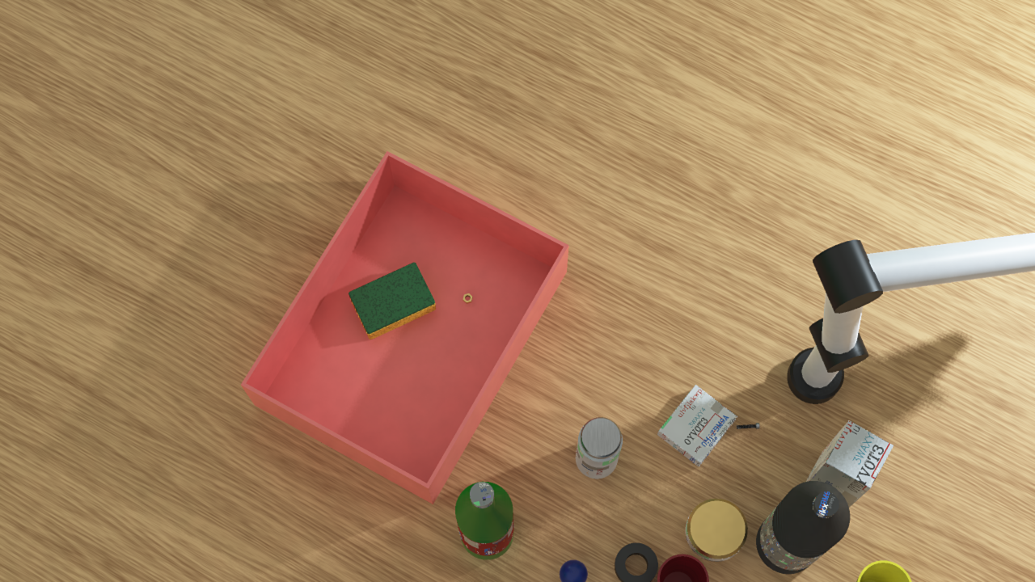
> Where along the depth axis is the bottle at (x=485, y=520), counting from the camera? No need to be exact.
Looking through the camera, the bottle at (x=485, y=520) is about 7 ft away.
> Estimate how far from the lens the box at (x=697, y=425) is. No need to be exact.
Along the camera's viewing axis, the box at (x=697, y=425) is 7 ft out.
> What's the 3D distance the bottle at (x=485, y=520) to the surface at (x=19, y=196)? No need to be exact.
The real-world distance between the bottle at (x=485, y=520) and the surface at (x=19, y=196) is approximately 3 ft.
> distance from camera to the sponge at (x=392, y=301)? No need to be exact.
The depth of the sponge at (x=392, y=301) is 8 ft.
